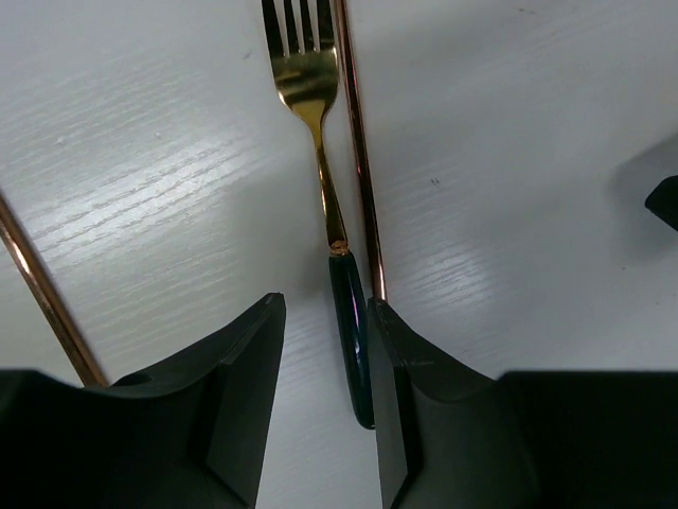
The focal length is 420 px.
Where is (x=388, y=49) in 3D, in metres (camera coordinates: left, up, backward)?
(-0.019, 0.079, -0.156)

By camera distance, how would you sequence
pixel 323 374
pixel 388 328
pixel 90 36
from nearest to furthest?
pixel 388 328 → pixel 90 36 → pixel 323 374

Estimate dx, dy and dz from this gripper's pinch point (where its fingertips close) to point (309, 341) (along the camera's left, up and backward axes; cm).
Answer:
(0.7, -2.0, -3.1)

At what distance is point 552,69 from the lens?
0.543 ft

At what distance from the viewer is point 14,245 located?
0.506ft

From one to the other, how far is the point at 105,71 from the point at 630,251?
0.758 ft

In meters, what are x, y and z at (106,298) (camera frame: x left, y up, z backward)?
(0.093, -0.016, -0.164)

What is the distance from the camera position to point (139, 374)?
78 millimetres

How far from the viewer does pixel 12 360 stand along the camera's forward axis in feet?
0.54

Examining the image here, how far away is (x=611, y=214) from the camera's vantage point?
0.608 feet

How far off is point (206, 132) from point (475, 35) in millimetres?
109

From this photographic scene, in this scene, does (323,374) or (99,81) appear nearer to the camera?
(99,81)

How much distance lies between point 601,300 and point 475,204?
0.08 metres

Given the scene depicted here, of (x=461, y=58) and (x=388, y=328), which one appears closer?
(x=388, y=328)

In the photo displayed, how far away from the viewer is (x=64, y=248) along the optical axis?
6.20 inches

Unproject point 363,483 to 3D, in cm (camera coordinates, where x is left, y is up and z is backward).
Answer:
(-1.2, -11.0, -20.4)

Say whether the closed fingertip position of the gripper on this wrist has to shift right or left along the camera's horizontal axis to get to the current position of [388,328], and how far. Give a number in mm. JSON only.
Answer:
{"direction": "right", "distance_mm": 19}

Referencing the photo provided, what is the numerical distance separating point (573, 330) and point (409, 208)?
10.3 cm

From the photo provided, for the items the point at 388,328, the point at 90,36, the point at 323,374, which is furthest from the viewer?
the point at 323,374

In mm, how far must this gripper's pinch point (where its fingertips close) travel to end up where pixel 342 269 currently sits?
24

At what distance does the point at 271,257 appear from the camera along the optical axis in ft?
0.56

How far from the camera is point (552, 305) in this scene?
0.633 feet

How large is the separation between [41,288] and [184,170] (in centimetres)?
7.3

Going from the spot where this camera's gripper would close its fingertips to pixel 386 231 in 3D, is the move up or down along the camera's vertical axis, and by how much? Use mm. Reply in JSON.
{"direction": "up", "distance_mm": 28}

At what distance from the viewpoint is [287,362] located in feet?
0.60

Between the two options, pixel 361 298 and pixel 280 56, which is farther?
pixel 361 298

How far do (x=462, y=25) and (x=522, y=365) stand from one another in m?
0.15
